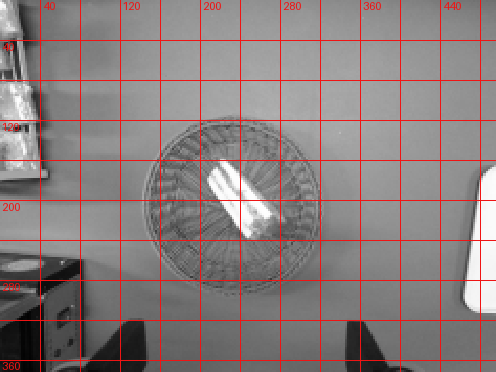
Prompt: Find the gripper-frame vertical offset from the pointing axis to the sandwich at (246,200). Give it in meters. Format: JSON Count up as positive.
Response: {"up_m": 0.019}

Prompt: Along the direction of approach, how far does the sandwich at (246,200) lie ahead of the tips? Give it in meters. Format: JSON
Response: {"result_m": 0.337}

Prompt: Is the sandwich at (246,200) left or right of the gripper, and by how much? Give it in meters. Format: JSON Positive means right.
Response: {"right_m": -0.025}

